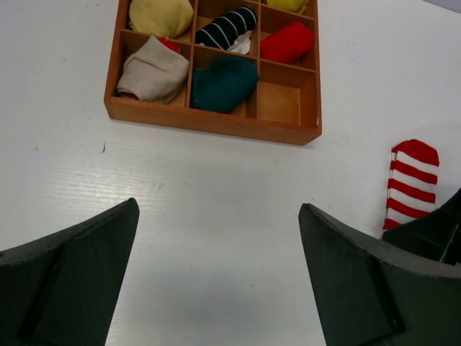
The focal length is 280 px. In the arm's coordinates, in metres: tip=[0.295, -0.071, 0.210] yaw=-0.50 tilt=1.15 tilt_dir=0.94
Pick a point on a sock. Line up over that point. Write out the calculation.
Sock: pixel (285, 46)
Spot straight below the gripper: (177, 229)
Gap right in the picture ~ 0.123 m
Gap up in the picture ~ 0.242 m
Picture right, in the arm's axes = (cos(yaw), sin(yaw)) = (cos(-0.50), sin(-0.50)) = (0.878, -0.479)
Picture up, in the arm's axes = (-sin(yaw), cos(yaw)) = (0.479, 0.878)
Move = gap right * picture right + gap up * picture up = 0.123 * (0.878, -0.479) + 0.242 * (0.479, 0.878) = (0.224, 0.154) m
Target = tip + move = (0.295, -0.071) + (0.224, 0.154) = (0.519, 0.083) m
Distance to move = sqrt(0.224**2 + 0.154**2) = 0.272 m
Lined up before moving (within 0.02 m)? 0.272 >= 0.02, so no
